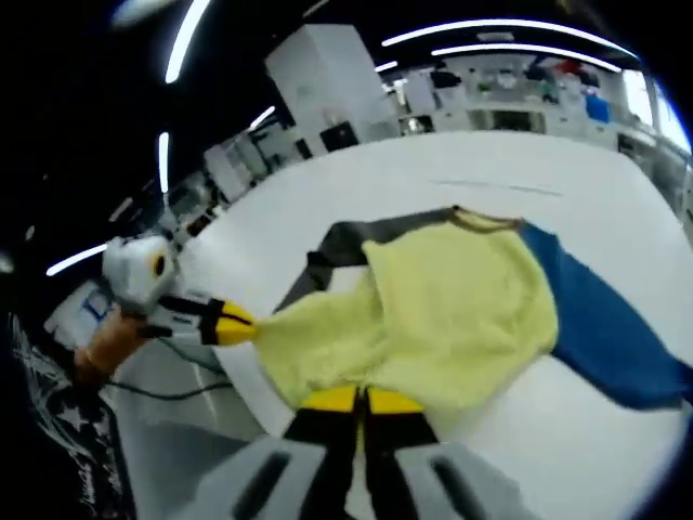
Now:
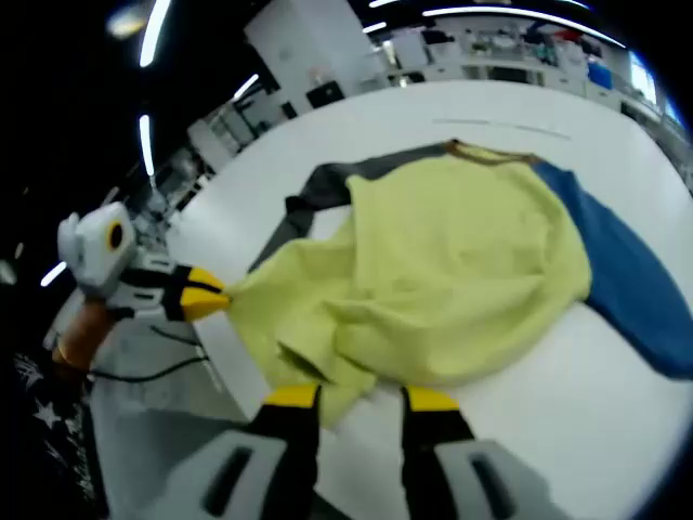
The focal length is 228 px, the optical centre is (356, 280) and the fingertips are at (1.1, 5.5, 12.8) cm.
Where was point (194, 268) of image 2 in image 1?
[226, 302]
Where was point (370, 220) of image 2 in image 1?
[384, 284]
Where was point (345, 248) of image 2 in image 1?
[361, 304]
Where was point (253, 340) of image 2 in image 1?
[277, 370]
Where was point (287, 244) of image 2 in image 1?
[310, 294]
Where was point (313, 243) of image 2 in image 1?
[333, 296]
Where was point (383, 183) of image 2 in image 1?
[394, 249]
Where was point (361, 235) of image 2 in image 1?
[374, 297]
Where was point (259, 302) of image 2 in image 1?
[283, 339]
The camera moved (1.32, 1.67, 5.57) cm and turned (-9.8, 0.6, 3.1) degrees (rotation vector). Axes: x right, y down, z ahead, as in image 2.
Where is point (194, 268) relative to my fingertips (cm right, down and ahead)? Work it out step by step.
In image 1: (226, 302)
Lens distortion: too large to triangulate
Estimated depth ≈ 18.8 cm
Right of the camera ≈ -16.3 cm
Down from the camera ≈ -1.3 cm
Offset = (right, down, depth) - fingertips = (-16.3, -1.3, 18.8) - (1.1, 5.5, 12.8) = (-17.4, -6.8, 6.0) cm
Between the fingers? no
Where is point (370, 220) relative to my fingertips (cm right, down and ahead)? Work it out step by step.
In image 1: (384, 284)
Lens distortion: too large to triangulate
Estimated depth ≈ 24.1 cm
Right of the camera ≈ 1.6 cm
Down from the camera ≈ -6.5 cm
Offset = (right, down, depth) - fingertips = (1.6, -6.5, 24.1) - (1.1, 5.5, 12.8) = (0.5, -12.0, 11.3) cm
Between the fingers? no
